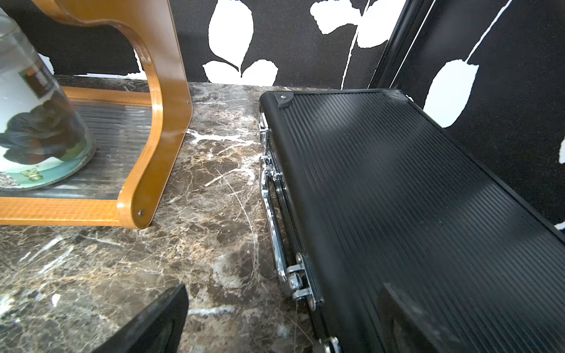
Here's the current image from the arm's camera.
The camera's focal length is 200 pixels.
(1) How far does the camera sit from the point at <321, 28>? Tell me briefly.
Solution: Estimated at 0.351 meters.
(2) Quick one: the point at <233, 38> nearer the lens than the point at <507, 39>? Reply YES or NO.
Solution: NO
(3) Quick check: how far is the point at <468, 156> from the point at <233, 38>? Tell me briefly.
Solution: Looks like 0.373 meters.
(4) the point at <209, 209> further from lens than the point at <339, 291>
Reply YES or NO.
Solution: YES
